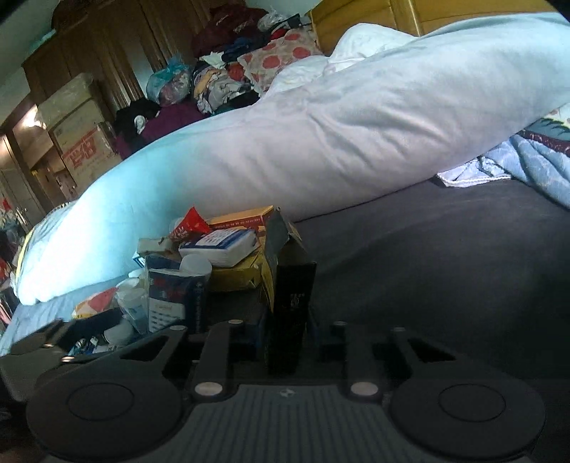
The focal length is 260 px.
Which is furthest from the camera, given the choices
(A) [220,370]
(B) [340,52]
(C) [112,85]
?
(C) [112,85]

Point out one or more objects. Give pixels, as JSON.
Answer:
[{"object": "black box", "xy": [290, 303]}, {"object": "heaped boxes", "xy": [228, 249]}]

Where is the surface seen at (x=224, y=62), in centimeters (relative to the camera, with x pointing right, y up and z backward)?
(-42.2, 116.3, -135.9)

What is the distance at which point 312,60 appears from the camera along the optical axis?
76.2 cm

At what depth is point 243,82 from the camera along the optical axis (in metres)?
1.22

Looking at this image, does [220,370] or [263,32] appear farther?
[263,32]

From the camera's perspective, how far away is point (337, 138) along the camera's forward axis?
0.845 feet

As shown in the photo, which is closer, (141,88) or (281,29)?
(281,29)

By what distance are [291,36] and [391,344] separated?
1.48m

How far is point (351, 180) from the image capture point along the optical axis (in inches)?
10.71

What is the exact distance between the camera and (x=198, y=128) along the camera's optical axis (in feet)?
1.11

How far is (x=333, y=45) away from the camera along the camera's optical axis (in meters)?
0.98

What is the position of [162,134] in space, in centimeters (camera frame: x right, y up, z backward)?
(-81.3, 70.3, -144.2)

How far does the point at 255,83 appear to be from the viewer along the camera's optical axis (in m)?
1.09

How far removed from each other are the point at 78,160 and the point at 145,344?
80.25 inches

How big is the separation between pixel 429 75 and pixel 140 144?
5.587ft

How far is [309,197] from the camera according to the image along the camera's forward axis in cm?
29.0

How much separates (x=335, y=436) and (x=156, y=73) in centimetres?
211.7
